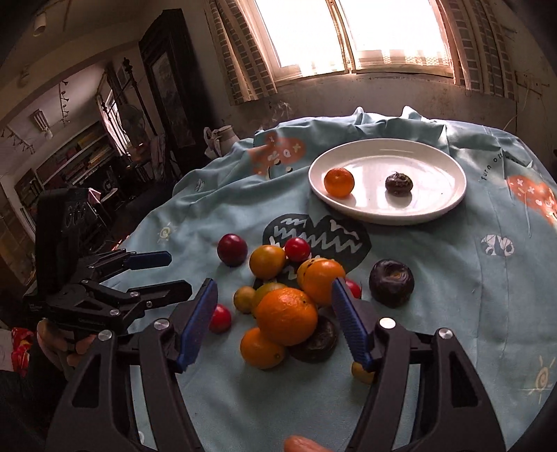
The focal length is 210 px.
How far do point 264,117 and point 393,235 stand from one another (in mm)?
1344

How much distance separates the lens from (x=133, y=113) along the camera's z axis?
163.4 centimetres

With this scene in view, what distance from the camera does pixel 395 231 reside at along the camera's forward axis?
8.74 inches

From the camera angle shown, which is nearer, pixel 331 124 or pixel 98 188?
pixel 331 124

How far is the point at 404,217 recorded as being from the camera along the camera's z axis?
0.197 meters

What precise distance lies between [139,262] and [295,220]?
0.209m

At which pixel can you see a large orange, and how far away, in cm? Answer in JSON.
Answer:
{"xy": [285, 315], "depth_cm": 13.6}

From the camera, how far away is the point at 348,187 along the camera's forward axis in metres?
0.286

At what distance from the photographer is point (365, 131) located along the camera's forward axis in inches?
15.61

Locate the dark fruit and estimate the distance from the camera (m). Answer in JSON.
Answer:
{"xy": [399, 184], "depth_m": 0.257}

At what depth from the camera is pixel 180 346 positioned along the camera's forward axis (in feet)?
0.205

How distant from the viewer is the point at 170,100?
1379mm

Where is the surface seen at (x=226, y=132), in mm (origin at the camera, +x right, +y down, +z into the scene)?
(-258, -495, 1026)

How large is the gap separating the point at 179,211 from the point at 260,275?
26.6cm

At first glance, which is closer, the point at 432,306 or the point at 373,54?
the point at 432,306

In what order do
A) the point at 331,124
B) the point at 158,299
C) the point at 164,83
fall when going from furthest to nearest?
the point at 164,83 → the point at 331,124 → the point at 158,299

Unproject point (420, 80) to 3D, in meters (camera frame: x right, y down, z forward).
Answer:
(0.682, -0.694, 0.656)

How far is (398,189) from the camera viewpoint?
257 mm

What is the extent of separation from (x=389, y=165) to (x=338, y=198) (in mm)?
137
